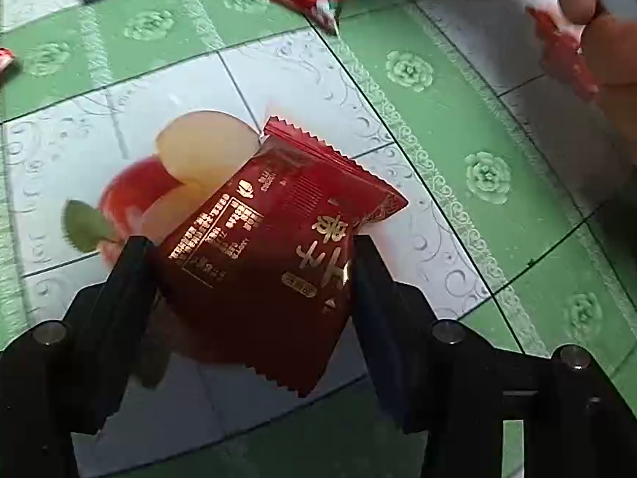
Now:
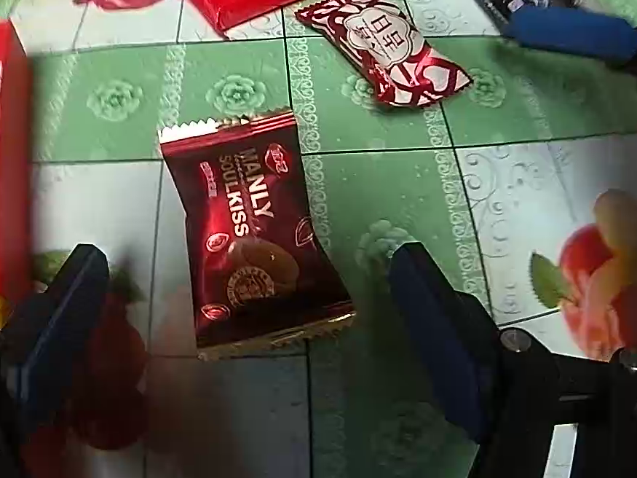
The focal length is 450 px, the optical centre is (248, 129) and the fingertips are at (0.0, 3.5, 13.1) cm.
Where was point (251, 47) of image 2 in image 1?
out of view
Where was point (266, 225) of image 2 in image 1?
out of view
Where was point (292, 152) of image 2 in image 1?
out of view
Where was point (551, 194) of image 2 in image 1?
[100, 138]
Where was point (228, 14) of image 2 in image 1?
out of view
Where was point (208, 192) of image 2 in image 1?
out of view
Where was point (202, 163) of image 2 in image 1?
out of view
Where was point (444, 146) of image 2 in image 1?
out of view
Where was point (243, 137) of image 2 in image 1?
out of view
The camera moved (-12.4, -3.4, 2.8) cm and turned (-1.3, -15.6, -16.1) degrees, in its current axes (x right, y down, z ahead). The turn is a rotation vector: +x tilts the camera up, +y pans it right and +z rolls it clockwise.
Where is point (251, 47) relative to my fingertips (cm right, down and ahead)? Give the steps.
Same point in image 1: out of view, so can't triangulate
Depth ≈ 18.6 cm
Right of the camera = (x − centre x) × depth ÷ focal length = (251 − 248) × 18.6 ÷ 450 = 0.1 cm
Down from the camera = (y − centre y) × depth ÷ focal length = (47 − 129) × 18.6 ÷ 450 = -3.4 cm
From the fingertips = (right, down, depth) − fingertips = (0.1, -3.4, 18.6) − (0.0, 3.5, 13.1) = (0.1, -6.9, 5.5) cm
Between the fingers? no
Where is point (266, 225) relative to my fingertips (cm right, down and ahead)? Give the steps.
Same point in image 1: out of view, so can't triangulate
Depth ≈ 12.9 cm
Right of the camera = (x − centre x) × depth ÷ focal length = (266 − 248) × 12.9 ÷ 450 = 0.5 cm
Down from the camera = (y − centre y) × depth ÷ focal length = (225 − 129) × 12.9 ÷ 450 = 2.8 cm
From the fingertips = (right, down, depth) − fingertips = (0.5, 2.8, 12.9) − (0.0, 3.5, 13.1) = (0.5, -0.7, -0.2) cm
Between the fingers? yes
